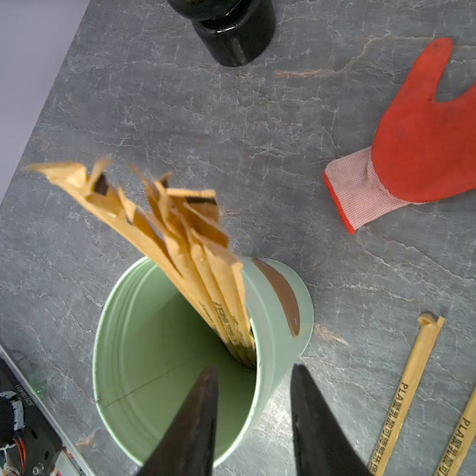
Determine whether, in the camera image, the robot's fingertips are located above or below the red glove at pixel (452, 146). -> below
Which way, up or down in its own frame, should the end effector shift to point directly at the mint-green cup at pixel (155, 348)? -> down
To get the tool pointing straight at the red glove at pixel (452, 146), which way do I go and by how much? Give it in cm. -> 17.0 cm right; 4.7 cm up
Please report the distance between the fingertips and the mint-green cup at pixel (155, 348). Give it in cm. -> roughly 12.4 cm
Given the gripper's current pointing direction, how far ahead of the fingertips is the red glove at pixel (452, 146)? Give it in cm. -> roughly 17.3 cm
